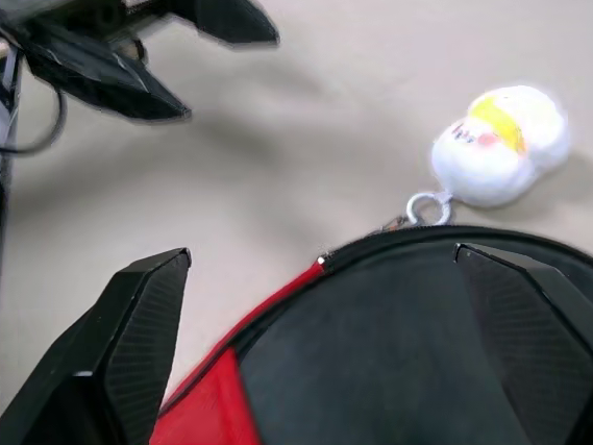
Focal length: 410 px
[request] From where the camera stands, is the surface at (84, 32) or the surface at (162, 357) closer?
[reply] The surface at (162, 357).
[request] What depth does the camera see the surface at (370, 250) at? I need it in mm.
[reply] Approx. 197 mm.
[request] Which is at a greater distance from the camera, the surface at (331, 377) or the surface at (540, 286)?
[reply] The surface at (331, 377).
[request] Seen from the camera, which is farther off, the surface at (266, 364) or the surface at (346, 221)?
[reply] The surface at (346, 221).
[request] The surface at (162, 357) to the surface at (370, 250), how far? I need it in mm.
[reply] Approx. 133 mm.
